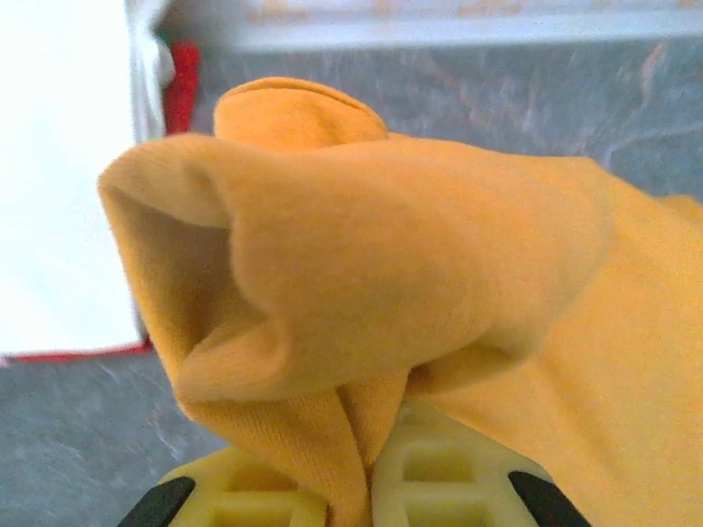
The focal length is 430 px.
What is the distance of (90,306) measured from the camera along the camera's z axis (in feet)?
0.66

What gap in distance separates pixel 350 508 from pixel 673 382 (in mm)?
203

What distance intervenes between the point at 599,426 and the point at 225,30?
1.005 ft

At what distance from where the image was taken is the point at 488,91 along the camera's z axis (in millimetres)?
255

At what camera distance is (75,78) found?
20.1 centimetres

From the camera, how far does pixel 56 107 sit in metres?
0.20

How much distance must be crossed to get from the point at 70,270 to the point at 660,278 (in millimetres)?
282

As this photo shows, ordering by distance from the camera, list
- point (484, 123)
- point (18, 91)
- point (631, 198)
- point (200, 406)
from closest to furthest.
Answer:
point (200, 406) < point (18, 91) < point (631, 198) < point (484, 123)

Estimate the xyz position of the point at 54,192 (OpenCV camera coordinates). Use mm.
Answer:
(-139, -34, 204)

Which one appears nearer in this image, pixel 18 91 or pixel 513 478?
pixel 513 478

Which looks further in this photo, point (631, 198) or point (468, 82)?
point (468, 82)

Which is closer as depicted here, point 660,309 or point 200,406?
point 200,406

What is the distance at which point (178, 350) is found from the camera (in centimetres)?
6.1

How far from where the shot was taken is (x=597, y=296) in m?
0.20

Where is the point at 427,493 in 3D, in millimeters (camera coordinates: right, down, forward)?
(11, 32, 60)

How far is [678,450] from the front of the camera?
189 mm

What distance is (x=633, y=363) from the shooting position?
0.20 m

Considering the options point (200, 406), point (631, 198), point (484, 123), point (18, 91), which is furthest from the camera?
point (484, 123)

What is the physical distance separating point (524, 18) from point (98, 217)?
273mm

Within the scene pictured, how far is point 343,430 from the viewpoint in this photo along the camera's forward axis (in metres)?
0.06

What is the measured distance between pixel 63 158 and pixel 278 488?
0.672 feet

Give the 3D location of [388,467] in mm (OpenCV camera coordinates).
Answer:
(6, 31, 65)

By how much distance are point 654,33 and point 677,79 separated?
34 millimetres
